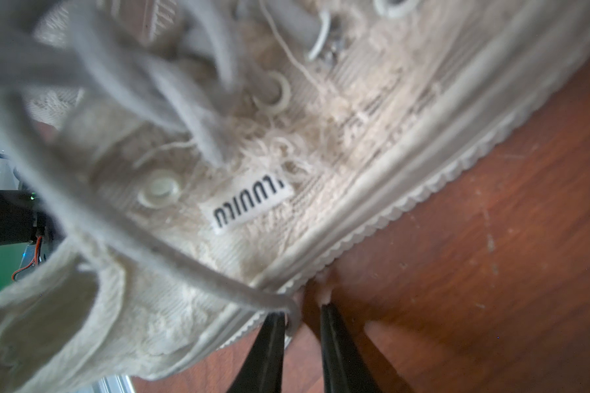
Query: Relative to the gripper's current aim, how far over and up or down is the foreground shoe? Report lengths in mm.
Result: left: 15; up: 60
